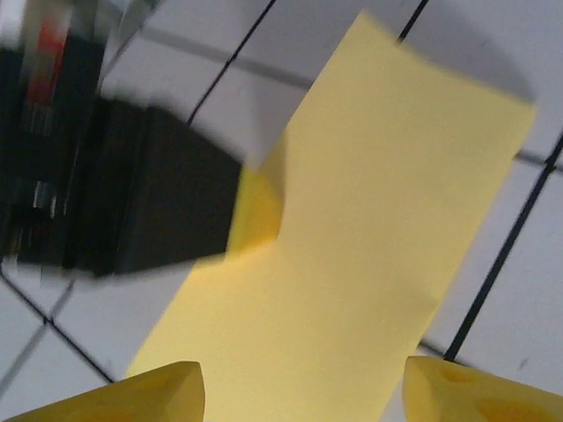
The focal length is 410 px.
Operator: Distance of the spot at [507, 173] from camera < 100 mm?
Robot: No
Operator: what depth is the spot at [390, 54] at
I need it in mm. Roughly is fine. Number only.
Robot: 239
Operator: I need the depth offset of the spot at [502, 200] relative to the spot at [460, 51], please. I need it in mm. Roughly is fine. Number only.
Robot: -38
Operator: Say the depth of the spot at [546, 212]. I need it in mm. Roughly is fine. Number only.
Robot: 178
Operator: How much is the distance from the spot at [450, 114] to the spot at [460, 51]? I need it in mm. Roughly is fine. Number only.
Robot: 40
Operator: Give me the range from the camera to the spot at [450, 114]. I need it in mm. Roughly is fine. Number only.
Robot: 211
